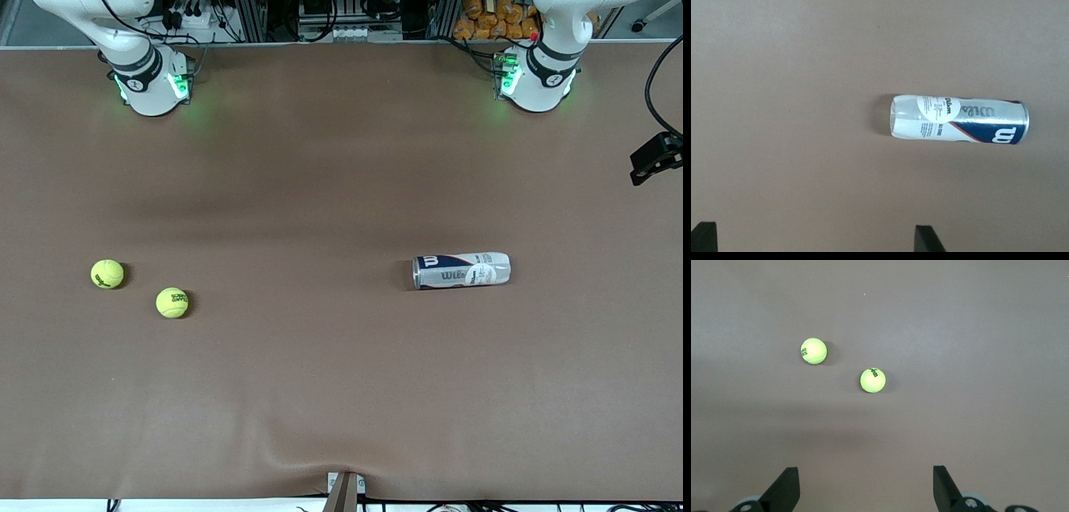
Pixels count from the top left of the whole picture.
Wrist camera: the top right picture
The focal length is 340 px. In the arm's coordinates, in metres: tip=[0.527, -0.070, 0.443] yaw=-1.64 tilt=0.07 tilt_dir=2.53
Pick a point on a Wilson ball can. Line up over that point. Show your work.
Wilson ball can: pixel (960, 119)
Spot straight below the gripper: (840, 115)
Error right in the image ≈ 0.192 m
Error up in the image ≈ 0.000 m
Image right, in the arm's axes = (cos(yaw), sin(yaw)) = (cos(-1.64), sin(-1.64)) = (-0.069, -0.998)
Image up, in the arm's axes = (-sin(yaw), cos(yaw)) = (0.998, -0.069)
Move = error right × image right + error up × image up = 0.192 × (-0.069, -0.998) + 0.000 × (0.998, -0.069) = (-0.013, -0.192) m
Goal = tip + move = (0.527, -0.070) + (-0.013, -0.192) = (0.514, -0.262) m
Length of the move = √((-0.013)² + (-0.192)²) = 0.192 m
Lined up to begin with (within 0.02 m)? 0.192 ≥ 0.02, so no
